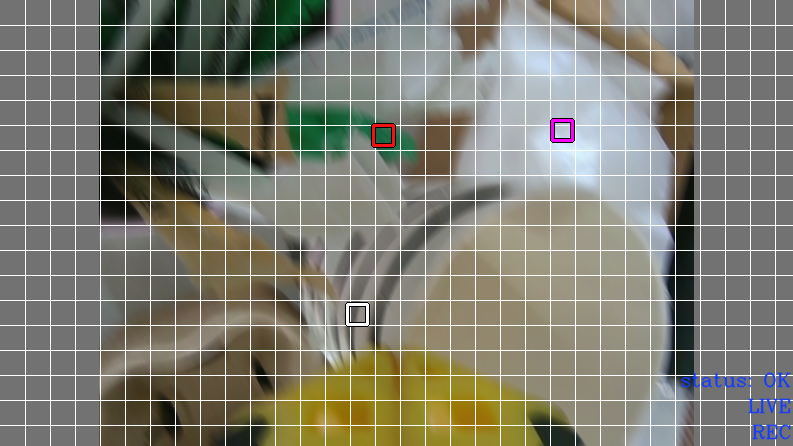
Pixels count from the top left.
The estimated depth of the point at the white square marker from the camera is 118 mm.
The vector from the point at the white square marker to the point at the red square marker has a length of 62 mm.
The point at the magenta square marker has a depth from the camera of 301 mm.
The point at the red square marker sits 73 mm from the camera.
